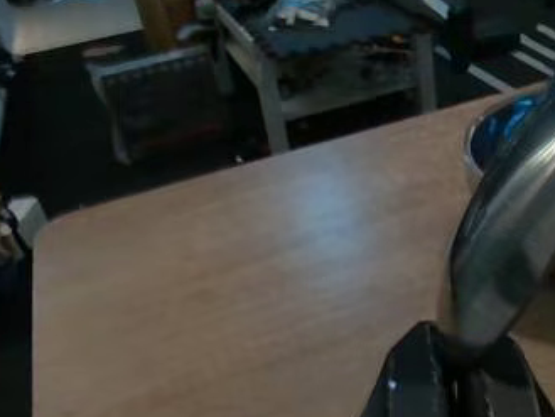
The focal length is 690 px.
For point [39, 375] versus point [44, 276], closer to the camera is point [39, 375].
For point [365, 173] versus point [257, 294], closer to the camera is point [257, 294].
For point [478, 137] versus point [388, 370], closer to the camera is point [388, 370].
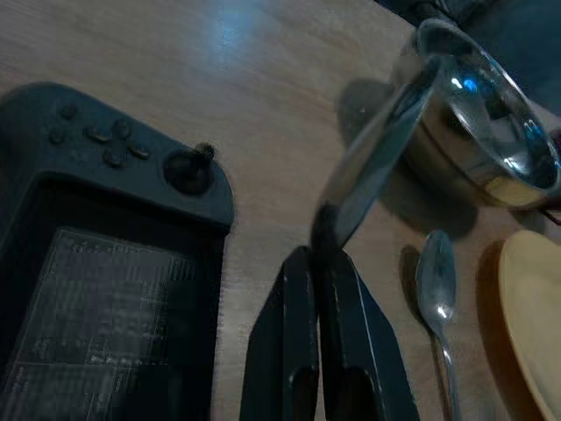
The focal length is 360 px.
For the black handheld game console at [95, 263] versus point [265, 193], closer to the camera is the black handheld game console at [95, 263].
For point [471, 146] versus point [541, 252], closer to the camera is point [471, 146].
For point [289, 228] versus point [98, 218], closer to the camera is point [98, 218].
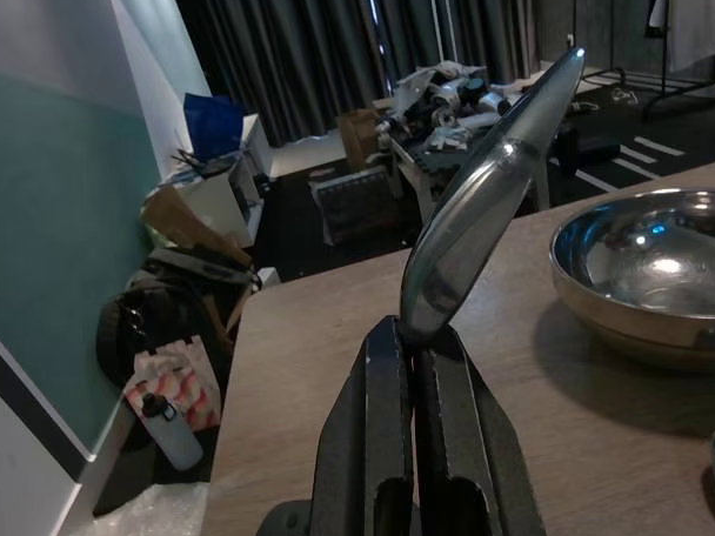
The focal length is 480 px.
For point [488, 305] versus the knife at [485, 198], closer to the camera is the knife at [485, 198].
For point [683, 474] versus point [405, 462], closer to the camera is point [405, 462].
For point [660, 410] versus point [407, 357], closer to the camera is point [407, 357].
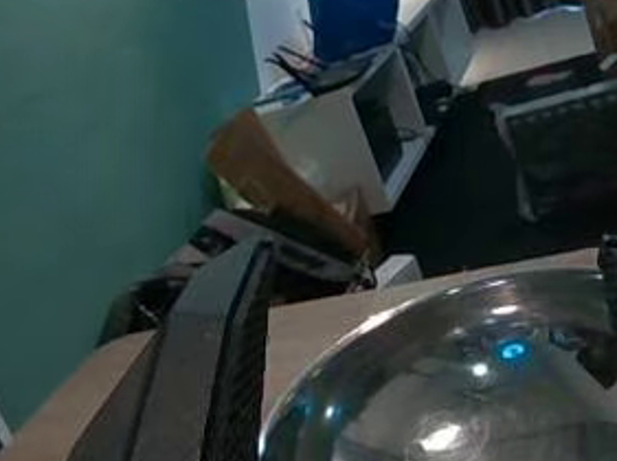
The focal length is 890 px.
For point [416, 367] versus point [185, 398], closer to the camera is point [185, 398].
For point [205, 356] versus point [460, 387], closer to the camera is point [205, 356].
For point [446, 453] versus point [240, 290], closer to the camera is point [240, 290].
